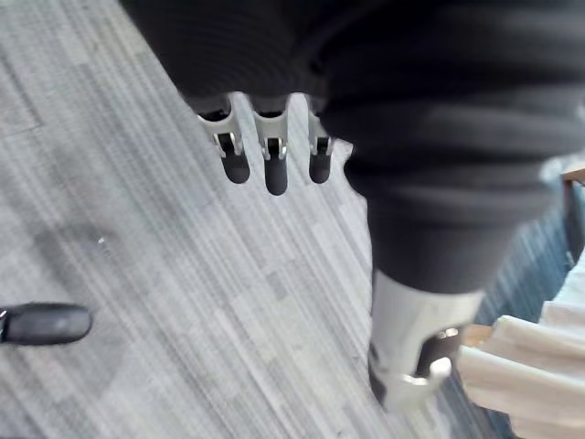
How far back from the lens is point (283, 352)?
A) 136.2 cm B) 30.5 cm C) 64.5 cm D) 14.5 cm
C) 64.5 cm

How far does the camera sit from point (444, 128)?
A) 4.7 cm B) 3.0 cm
A) 4.7 cm

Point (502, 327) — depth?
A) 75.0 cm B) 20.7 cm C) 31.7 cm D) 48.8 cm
A) 75.0 cm

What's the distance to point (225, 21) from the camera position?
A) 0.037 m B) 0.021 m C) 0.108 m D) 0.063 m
D) 0.063 m

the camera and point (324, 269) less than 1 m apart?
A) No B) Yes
B) Yes

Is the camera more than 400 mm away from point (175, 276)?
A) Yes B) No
A) Yes

